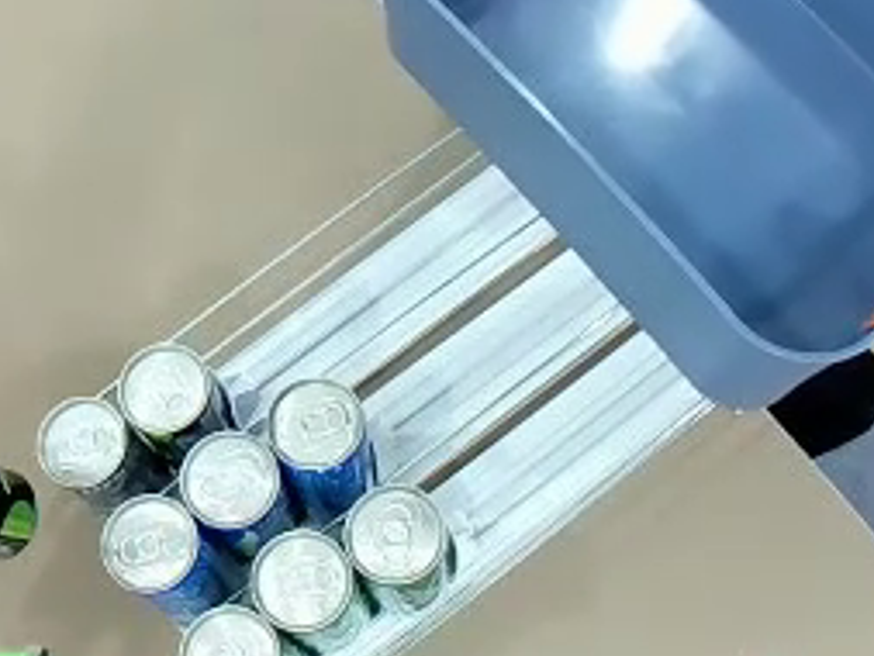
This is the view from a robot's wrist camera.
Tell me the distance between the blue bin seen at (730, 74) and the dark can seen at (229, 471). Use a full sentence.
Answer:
distance from the blue bin seen at (730, 74) to the dark can seen at (229, 471) is roughly 0.324 m
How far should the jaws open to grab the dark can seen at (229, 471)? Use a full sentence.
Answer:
The physical width of the dark can seen at (229, 471) comes out to 0.052 m.
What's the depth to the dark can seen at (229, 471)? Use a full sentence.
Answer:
The camera is separated from the dark can seen at (229, 471) by 0.638 m.
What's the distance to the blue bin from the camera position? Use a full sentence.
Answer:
Relative to the camera, the blue bin sits at a depth of 0.585 m.
